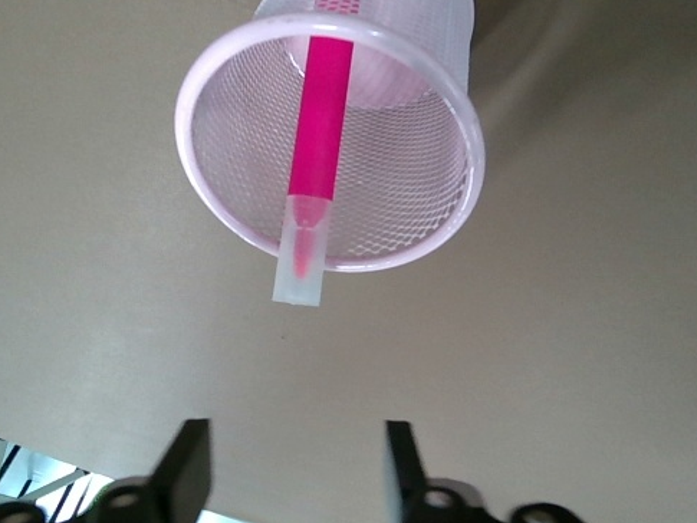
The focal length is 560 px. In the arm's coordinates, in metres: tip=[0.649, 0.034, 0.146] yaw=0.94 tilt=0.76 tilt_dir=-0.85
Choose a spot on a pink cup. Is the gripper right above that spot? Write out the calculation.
Pink cup: pixel (436, 197)
Going straight down, the gripper lands at: (369, 145)
Error right in the image: about 0.032 m
Error up in the image: about 0.037 m (measured in the arm's xy plane; from this camera angle, the point appears below the landing spot)
Image right, in the arm's axes = (cos(yaw), sin(yaw)) = (cos(0.94), sin(0.94)) = (0.590, 0.808)
Image up, in the arm's axes = (-sin(yaw), cos(yaw)) = (-0.808, 0.590)
Move = error right * image right + error up * image up = 0.032 * (0.590, 0.808) + 0.037 * (-0.808, 0.590) = (-0.011, 0.048) m
Target = tip + move = (0.649, 0.034) + (-0.011, 0.048) = (0.638, 0.082) m
Length of the move = sqrt((-0.011)^2 + 0.048^2) = 0.049 m
Lined up (within 0.02 m)? 0.049 >= 0.02, so no
